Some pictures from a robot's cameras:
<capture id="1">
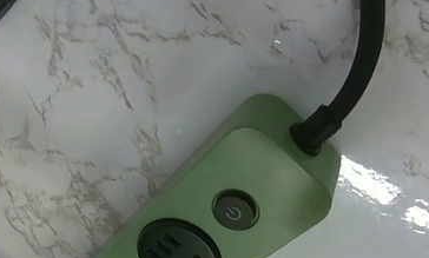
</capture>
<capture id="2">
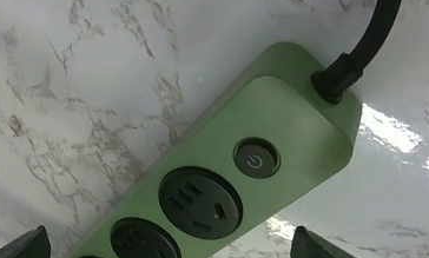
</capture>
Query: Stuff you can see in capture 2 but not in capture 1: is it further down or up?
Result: Down
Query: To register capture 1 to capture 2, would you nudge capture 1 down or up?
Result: Up
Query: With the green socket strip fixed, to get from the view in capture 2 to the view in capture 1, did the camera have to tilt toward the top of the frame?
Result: Yes
